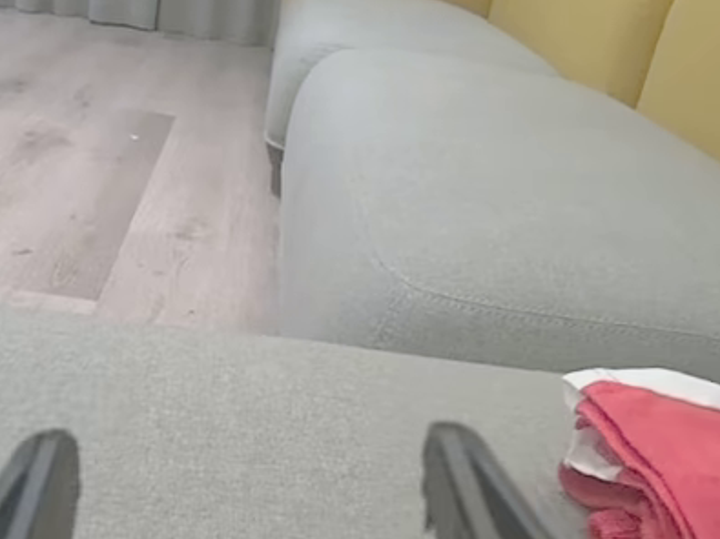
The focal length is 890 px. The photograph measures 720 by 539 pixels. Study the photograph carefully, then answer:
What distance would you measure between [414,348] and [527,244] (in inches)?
5.68

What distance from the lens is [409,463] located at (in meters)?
0.366

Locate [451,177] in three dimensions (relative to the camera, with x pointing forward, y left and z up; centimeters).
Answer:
(88.8, -8.4, 8.6)

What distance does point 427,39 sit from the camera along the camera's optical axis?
192.0 centimetres

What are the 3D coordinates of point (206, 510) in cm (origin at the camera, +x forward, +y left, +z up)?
(31.0, 5.5, -8.7)

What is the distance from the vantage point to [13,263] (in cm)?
137.2

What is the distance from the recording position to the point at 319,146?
46.99 inches

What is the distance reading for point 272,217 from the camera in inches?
71.97

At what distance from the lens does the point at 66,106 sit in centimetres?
233.6

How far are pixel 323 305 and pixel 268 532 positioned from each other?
48.3 centimetres

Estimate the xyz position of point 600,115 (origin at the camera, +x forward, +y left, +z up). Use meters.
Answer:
(1.355, -0.337, 0.215)

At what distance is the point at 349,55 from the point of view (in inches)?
63.48

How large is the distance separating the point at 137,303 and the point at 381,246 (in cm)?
66.5

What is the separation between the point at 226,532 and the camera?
30.2 centimetres

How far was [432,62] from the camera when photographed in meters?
1.547
